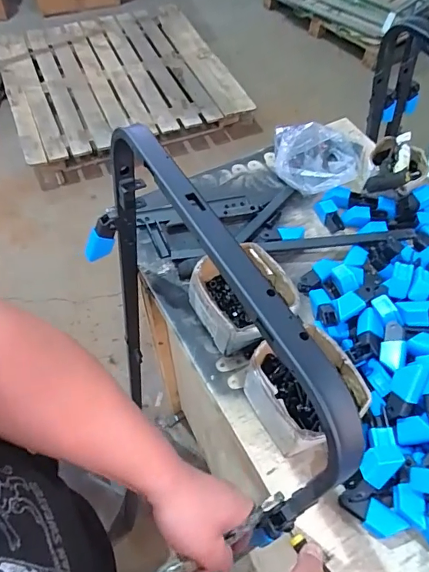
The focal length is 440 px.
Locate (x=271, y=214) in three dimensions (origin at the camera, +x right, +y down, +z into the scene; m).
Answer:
(0.117, -0.146, 0.895)

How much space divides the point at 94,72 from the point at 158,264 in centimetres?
226.2

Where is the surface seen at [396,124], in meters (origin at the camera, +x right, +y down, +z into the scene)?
(0.433, -0.383, 1.047)

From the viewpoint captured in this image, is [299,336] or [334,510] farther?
[334,510]

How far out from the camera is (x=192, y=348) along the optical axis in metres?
0.73

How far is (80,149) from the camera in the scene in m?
2.01

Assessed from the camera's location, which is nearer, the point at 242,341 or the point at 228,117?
the point at 242,341

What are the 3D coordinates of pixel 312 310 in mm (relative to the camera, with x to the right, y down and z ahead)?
(171, 44, 769)

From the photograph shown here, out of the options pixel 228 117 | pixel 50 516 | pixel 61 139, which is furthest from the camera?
pixel 228 117

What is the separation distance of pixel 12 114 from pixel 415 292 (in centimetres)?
223.8

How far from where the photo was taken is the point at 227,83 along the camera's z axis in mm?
2308

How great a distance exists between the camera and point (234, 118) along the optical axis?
2308 mm

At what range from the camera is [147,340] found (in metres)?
1.64

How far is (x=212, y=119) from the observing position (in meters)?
2.23

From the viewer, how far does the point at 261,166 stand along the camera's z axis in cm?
99.0

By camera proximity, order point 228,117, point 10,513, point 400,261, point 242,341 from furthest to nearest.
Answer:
point 228,117, point 400,261, point 242,341, point 10,513

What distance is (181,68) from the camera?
250.0cm

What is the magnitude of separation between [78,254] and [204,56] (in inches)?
61.70

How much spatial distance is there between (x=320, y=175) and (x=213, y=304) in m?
0.39

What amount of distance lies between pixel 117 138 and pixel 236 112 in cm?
183.7

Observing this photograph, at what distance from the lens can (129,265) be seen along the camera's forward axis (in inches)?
31.97

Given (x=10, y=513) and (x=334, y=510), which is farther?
(x=334, y=510)

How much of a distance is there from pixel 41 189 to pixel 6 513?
2005 millimetres
